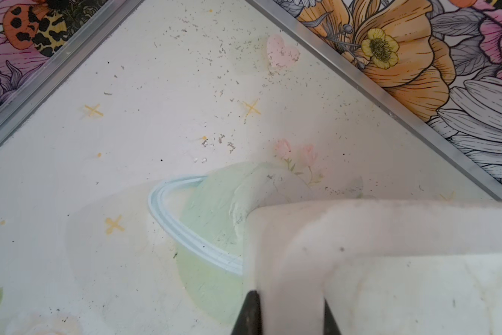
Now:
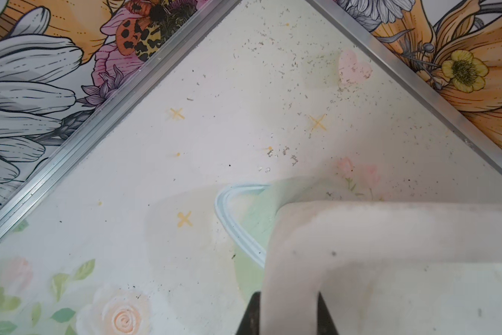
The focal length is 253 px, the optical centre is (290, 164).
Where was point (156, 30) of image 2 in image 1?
[60, 20]
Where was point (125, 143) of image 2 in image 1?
[31, 150]
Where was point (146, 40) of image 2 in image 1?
[47, 32]
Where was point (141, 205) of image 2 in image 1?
[59, 217]
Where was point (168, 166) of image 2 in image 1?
[88, 169]
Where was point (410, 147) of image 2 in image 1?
[342, 124]
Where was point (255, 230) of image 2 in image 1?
[196, 224]
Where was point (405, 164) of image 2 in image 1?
[339, 140]
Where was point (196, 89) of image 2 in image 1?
[114, 82]
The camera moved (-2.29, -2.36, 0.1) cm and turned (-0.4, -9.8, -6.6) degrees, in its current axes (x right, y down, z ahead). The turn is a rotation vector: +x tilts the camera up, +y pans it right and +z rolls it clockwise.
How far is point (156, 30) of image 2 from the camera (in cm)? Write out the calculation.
In image 1: (60, 20)
Lens distortion: small, but non-square pixels can throw off triangulation
Depth ~ 35.8 cm
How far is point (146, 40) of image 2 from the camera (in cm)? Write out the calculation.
In image 1: (47, 32)
Lens distortion: small, but non-square pixels can throw off triangulation
Depth ~ 35.7 cm
